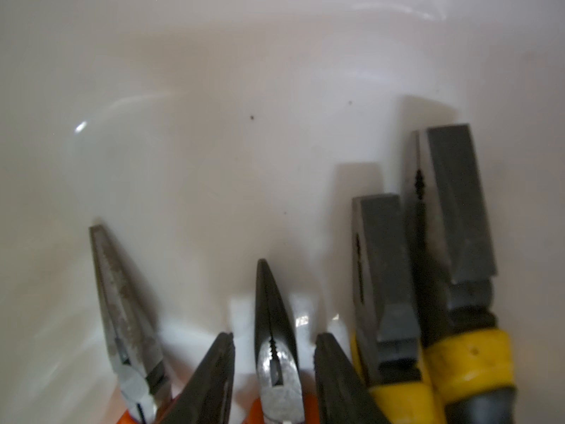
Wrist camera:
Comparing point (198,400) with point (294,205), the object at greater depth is point (294,205).
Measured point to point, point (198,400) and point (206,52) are 9.2 centimetres apart.
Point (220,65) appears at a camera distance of 7.2 centimetres.
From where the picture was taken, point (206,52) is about 7.1 centimetres away.
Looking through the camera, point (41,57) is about 7.1 centimetres away.
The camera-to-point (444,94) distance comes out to 7.4 centimetres.
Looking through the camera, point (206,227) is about 8.9 centimetres away.
